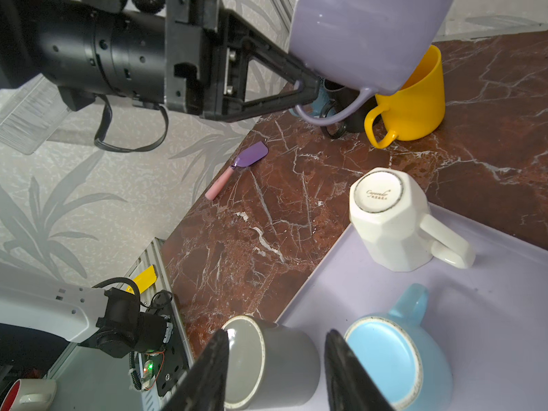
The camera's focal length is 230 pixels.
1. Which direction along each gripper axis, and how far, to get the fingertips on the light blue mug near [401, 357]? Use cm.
The TCP reaches the light blue mug near [401, 357] after a tool-frame translation of 9.5cm right, 7.9cm down and 4.1cm forward.
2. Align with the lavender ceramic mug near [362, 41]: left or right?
Going by the photo, right.
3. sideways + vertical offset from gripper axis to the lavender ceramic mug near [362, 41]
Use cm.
It's 6.1cm right and 11.0cm up in the gripper's frame.
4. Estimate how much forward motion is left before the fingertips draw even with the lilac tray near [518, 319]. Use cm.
8.2cm or so.
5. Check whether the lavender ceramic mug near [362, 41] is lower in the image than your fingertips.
No.
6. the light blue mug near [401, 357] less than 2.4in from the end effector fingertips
no
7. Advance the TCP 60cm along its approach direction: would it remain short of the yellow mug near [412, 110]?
no
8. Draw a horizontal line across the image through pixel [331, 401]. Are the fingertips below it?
No.
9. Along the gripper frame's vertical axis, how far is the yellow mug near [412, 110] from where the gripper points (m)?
For the arm to point straight at the yellow mug near [412, 110], its up/down shift in the tool frame is 0.056m up.
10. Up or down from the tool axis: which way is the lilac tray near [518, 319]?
In the tool frame, pointing straight at the lilac tray near [518, 319] requires the gripper to move down.
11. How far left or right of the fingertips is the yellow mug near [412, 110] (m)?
Roughly 0.193m right.
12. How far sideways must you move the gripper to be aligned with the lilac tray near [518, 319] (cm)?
Maybe 22.8cm right.
